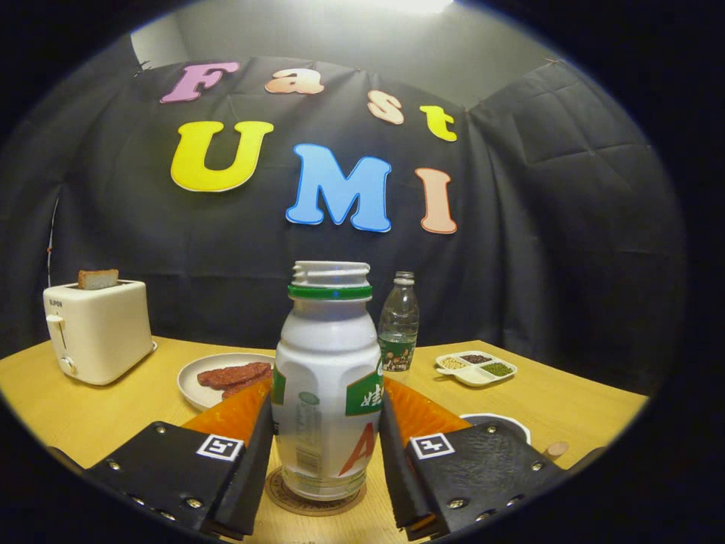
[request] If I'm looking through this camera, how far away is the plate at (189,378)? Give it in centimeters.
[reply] 25.0 centimeters
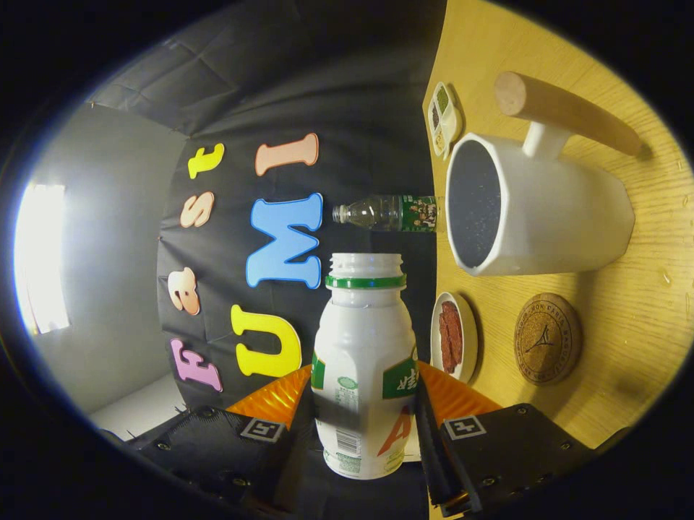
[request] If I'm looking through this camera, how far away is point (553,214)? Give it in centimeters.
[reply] 5.7 centimeters
